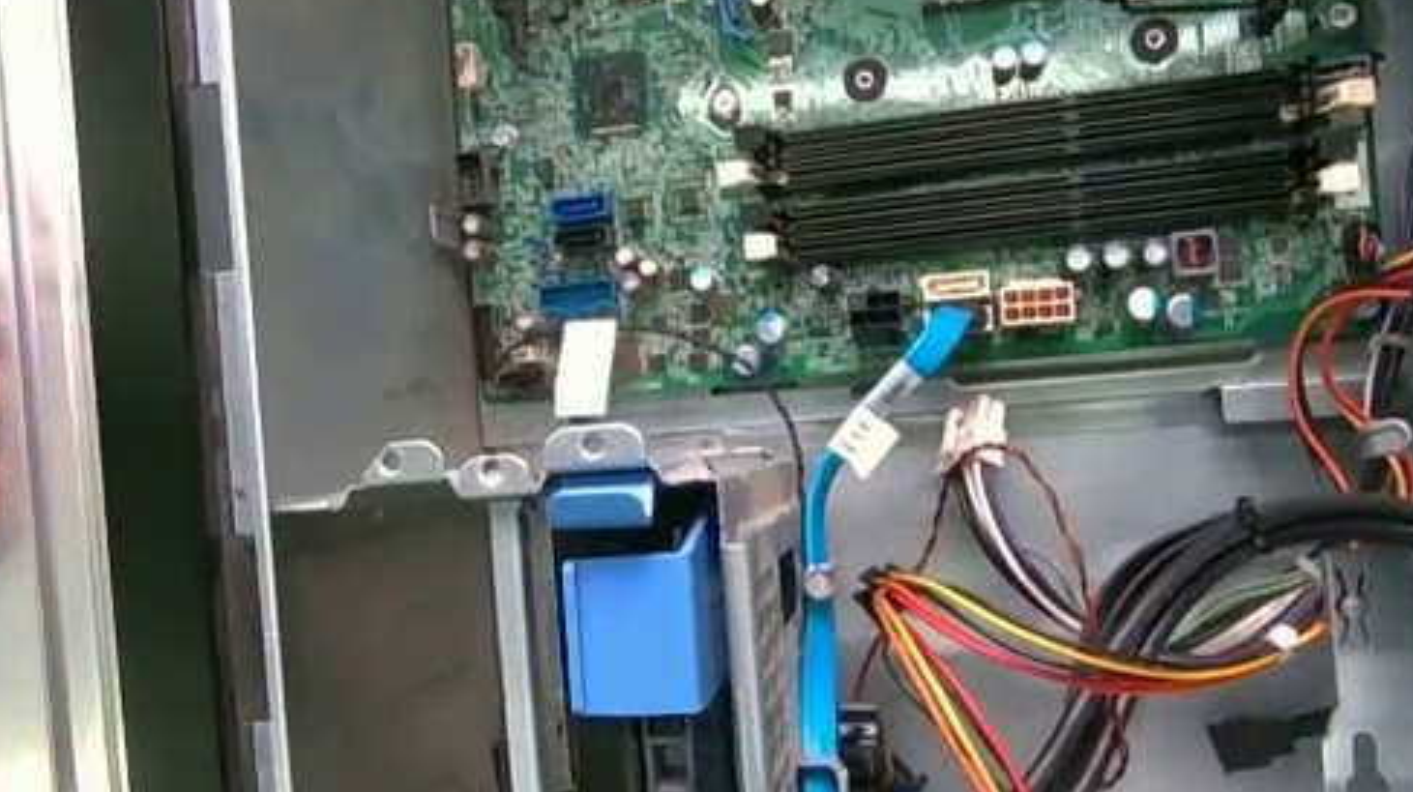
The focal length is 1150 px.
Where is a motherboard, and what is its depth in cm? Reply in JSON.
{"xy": [851, 30], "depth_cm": 31.9}
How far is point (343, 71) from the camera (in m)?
0.287
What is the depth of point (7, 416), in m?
0.407
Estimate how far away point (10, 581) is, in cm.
40.9
